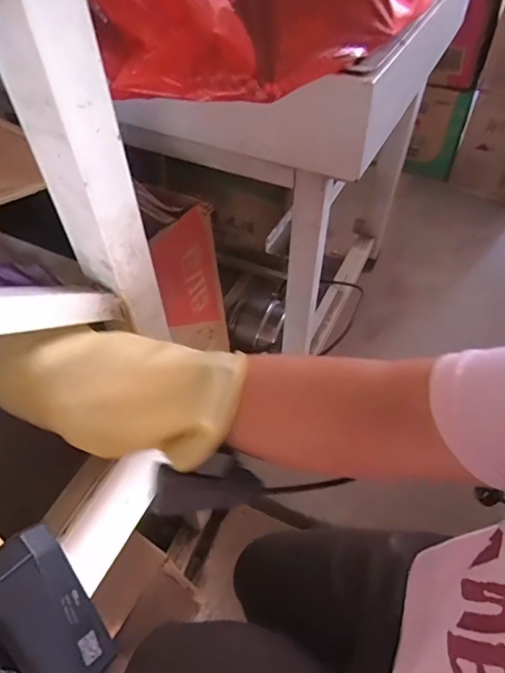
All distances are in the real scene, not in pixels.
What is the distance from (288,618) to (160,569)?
183 mm

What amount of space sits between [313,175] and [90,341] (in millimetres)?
310

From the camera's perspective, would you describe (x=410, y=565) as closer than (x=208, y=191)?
Yes

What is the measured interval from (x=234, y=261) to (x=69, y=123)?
864 millimetres

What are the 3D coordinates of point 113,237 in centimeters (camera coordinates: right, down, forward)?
(-9.3, -6.6, 32.1)

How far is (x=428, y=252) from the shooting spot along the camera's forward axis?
4.014 ft

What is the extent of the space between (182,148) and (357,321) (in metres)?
0.620

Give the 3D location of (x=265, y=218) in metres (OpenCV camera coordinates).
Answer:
(0.031, -0.254, 1.025)

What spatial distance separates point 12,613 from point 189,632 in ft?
1.357

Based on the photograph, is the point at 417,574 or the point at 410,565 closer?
the point at 417,574

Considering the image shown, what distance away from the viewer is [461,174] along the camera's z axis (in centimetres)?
131.3

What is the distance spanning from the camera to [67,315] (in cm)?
31.9

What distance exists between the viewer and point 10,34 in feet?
0.747

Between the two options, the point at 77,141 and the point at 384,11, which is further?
the point at 384,11

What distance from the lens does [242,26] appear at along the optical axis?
344mm

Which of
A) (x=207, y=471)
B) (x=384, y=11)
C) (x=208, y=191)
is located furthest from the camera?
(x=208, y=191)

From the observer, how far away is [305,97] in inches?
17.08

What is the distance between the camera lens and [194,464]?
30.0cm

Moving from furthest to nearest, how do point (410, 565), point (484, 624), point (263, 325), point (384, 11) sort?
point (263, 325) > point (410, 565) > point (384, 11) > point (484, 624)

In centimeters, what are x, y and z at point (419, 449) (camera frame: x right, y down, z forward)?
(10.4, 7.0, 28.4)

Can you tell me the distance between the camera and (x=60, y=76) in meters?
0.242

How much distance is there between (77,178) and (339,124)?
274 millimetres

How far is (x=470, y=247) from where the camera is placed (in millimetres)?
1242
